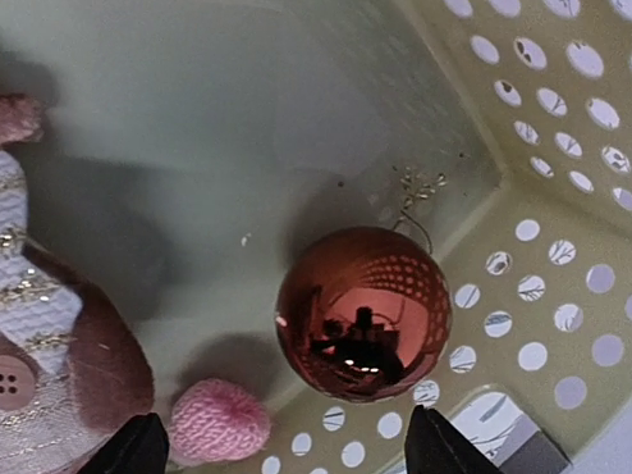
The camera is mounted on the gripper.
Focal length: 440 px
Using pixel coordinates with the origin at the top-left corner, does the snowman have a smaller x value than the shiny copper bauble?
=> yes
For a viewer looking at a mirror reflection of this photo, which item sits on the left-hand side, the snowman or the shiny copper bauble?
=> the shiny copper bauble
